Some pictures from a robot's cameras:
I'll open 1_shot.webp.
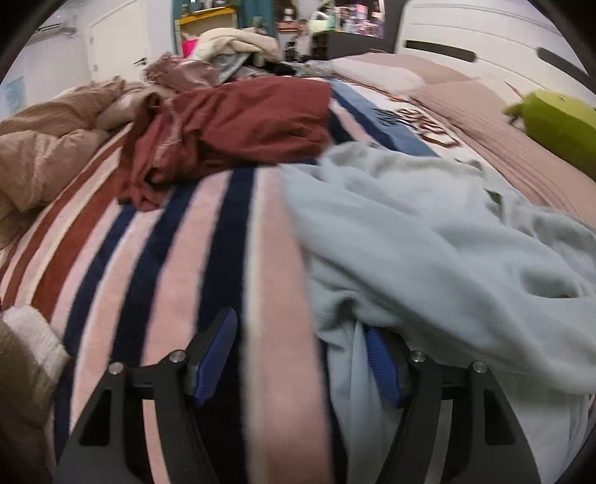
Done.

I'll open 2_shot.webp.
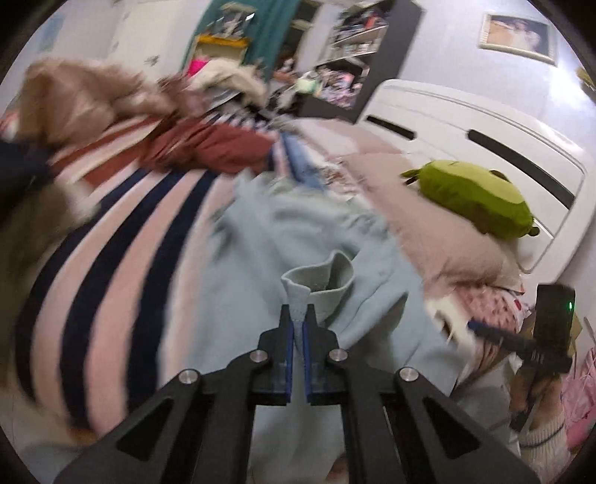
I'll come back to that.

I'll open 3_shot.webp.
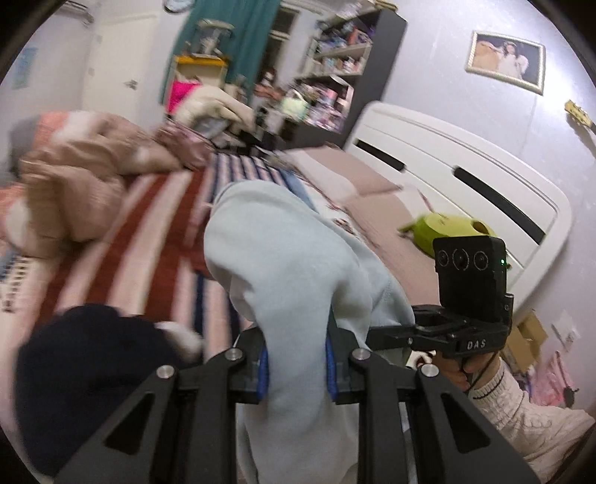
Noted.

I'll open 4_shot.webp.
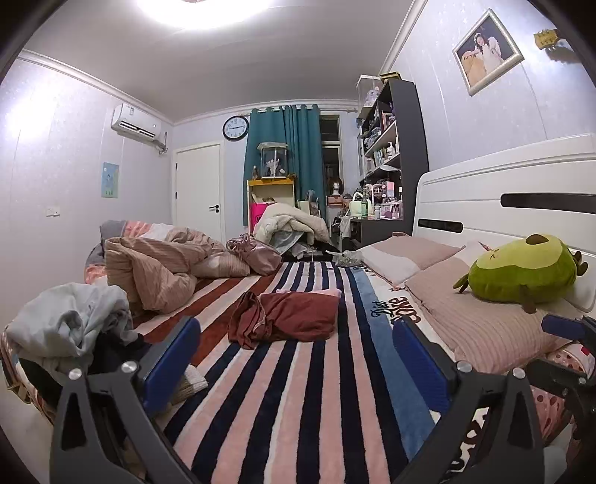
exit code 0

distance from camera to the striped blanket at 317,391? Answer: 0.381 m
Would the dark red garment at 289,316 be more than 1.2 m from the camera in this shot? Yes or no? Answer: no
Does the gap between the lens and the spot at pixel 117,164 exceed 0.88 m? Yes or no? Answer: yes
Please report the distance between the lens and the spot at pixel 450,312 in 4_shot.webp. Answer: 0.519 m
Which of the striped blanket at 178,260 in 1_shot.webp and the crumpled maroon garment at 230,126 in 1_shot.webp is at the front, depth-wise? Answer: the striped blanket
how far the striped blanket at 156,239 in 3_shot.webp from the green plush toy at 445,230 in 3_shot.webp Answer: 0.894 m
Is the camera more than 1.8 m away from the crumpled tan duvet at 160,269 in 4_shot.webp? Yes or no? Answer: no
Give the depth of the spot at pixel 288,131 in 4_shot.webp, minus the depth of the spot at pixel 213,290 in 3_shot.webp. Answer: 2.505 m
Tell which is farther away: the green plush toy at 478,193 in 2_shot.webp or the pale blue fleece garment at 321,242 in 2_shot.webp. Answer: the green plush toy
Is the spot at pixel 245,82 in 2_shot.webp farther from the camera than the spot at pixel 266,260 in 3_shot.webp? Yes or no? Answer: yes
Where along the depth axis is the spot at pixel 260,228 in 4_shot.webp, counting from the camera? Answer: 2.062 m
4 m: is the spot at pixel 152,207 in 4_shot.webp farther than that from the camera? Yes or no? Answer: no
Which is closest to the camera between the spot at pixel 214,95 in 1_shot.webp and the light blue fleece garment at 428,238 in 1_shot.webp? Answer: the light blue fleece garment at 428,238 in 1_shot.webp
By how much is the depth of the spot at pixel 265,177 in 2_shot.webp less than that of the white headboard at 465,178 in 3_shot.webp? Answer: 0.356 m
